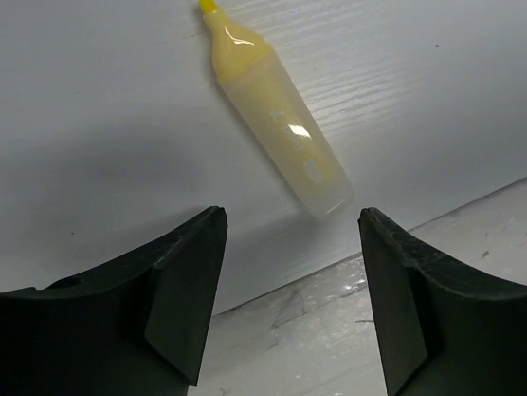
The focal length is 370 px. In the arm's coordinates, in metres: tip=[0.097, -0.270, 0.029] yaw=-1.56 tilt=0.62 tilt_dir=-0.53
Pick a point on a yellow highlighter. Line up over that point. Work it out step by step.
Yellow highlighter: at (280, 111)
Going straight down, the gripper lands at: (276, 193)
Error right in the picture ≈ 0.001 m
Error up in the picture ≈ 0.038 m
Picture right, in the arm's axes = (cos(yaw), sin(yaw)) = (cos(-1.56), sin(-1.56)) = (0.011, -1.000)
Picture up, in the arm's axes = (-sin(yaw), cos(yaw)) = (1.000, 0.011)
Move = error right × picture right + error up × picture up = 0.001 × (0.011, -1.000) + 0.038 × (1.000, 0.011) = (0.038, -0.001) m
Target = tip + move = (0.097, -0.270) + (0.038, -0.001) = (0.135, -0.271) m
Distance to move = √(0.038² + (-0.001)²) = 0.038 m
Lined up before moving (within 0.02 m)? 0.038 ≥ 0.02, so no
